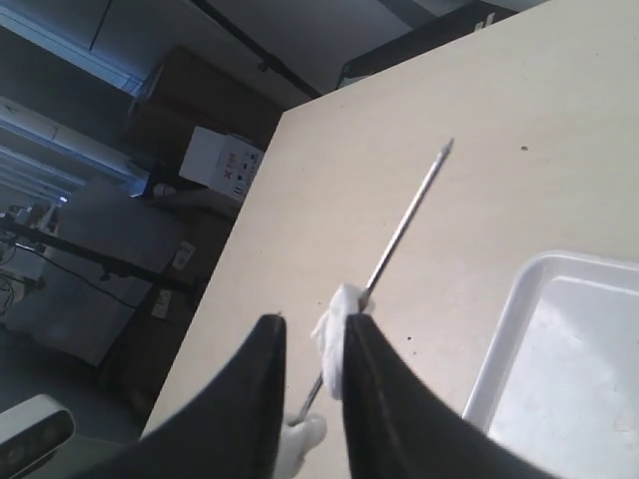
Figure out whether point column 629, row 286 or point column 28, row 385 is nearer the camera.
Answer:
That would be point column 629, row 286.
Quick one: depth of point column 33, row 56? [feet]
Answer:
About 7 feet.
Please report the distance between the lens and point column 129, row 26. [feet]
Answer:
6 feet, roughly.
Which is the more faraway one, point column 252, row 327 or point column 83, row 160?
Answer:
Point column 83, row 160 sits farther back.
What's the 3D distance point column 28, row 385 to point column 629, row 286? [feet]
Answer:
Just about 6 feet.
